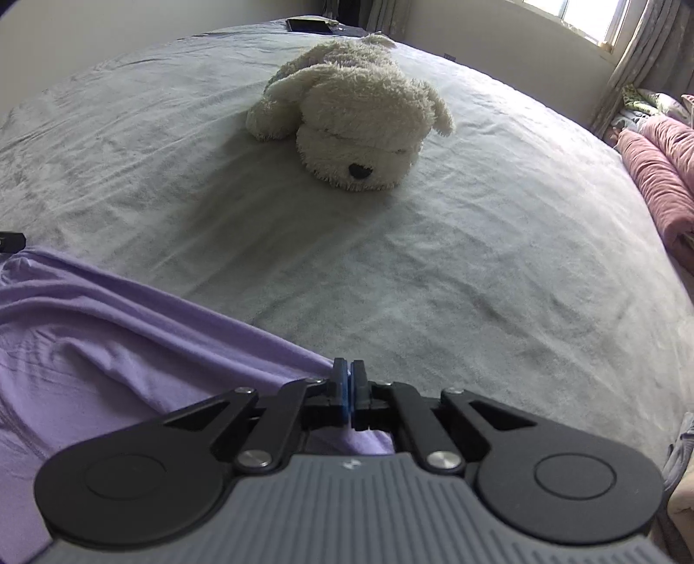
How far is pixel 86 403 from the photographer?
13.2 cm

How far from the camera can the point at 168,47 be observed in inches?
25.97

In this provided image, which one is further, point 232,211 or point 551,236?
point 551,236

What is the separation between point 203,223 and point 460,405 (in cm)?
23.1

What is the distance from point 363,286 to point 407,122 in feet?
0.481

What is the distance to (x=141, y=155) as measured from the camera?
28.4cm

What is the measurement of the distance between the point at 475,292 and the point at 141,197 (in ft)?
0.998

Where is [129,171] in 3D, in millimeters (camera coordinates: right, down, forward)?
(-226, -121, 261)

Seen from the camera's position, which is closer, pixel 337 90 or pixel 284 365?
pixel 284 365

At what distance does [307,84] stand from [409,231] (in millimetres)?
164

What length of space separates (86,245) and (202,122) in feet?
0.739

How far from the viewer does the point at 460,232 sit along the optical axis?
11.19 inches

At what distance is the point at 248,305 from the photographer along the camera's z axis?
19.9 centimetres

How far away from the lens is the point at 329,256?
23.7cm

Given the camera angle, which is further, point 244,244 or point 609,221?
point 609,221

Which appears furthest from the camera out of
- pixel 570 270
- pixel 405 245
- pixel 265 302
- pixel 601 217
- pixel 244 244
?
pixel 601 217

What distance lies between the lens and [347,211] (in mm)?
274

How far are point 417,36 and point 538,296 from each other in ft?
7.625

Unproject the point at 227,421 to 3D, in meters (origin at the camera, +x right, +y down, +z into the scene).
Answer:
(-0.029, 0.032, 0.069)

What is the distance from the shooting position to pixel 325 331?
198 millimetres

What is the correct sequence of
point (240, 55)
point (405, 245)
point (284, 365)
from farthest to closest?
1. point (240, 55)
2. point (405, 245)
3. point (284, 365)

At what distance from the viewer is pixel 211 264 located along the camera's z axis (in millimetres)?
213

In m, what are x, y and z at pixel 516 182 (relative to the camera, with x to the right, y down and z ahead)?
(0.228, -0.144, 0.381)
